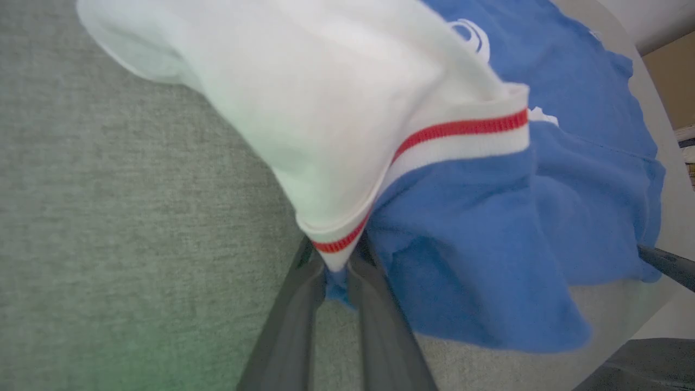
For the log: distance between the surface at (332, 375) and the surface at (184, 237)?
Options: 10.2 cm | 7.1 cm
7.1 cm
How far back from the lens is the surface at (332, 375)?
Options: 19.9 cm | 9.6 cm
9.6 cm
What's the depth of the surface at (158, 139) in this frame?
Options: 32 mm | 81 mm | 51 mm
81 mm
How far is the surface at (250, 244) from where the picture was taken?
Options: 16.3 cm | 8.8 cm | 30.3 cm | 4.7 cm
8.8 cm
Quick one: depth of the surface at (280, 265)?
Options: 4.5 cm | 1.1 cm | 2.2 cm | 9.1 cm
9.1 cm
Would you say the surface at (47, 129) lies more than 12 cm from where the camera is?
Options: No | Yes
No
